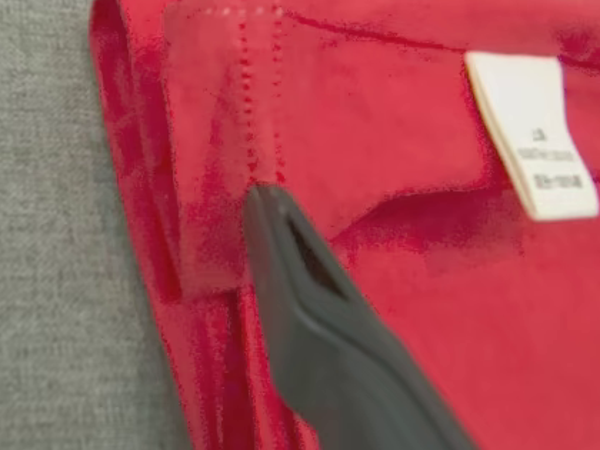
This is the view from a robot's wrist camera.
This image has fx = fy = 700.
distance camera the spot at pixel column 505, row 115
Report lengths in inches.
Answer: approx. 5.3 in
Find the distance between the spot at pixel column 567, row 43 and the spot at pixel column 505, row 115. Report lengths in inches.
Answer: approx. 1.2 in
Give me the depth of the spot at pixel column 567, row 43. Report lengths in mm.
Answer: approx. 153 mm
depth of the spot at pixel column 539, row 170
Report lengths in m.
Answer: approx. 0.135 m
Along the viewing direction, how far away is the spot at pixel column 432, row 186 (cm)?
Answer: approx. 12.3 cm
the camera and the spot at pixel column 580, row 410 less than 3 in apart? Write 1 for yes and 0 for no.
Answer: 0
